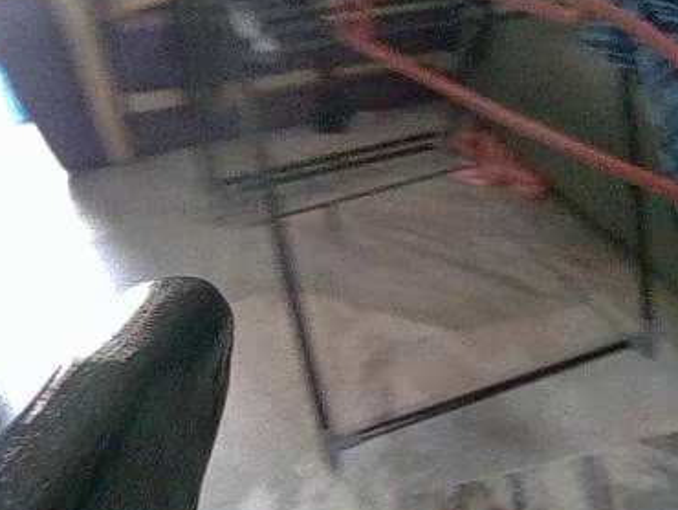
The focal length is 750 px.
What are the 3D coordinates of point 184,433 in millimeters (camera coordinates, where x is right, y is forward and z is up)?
(-17, 84, -20)

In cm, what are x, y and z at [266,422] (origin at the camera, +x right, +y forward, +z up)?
(-10.1, 108.6, -24.3)

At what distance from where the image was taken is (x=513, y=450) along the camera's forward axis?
3.299 feet

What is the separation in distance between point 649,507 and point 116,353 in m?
0.986

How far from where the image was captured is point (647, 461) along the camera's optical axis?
968mm

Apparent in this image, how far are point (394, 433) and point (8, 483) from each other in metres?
1.016

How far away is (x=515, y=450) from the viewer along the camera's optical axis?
3.298ft

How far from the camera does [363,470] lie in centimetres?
100.2

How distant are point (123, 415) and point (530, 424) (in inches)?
40.79

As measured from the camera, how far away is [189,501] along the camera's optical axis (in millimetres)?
89

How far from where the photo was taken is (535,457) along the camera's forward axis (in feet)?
3.250

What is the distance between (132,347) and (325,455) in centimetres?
98.0

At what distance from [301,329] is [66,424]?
2.932ft

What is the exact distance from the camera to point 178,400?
3.24 inches

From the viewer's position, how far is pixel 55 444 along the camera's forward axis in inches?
2.64

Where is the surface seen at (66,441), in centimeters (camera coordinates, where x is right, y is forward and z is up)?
(-2.3, 6.8, -1.6)

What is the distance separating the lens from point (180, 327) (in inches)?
3.46
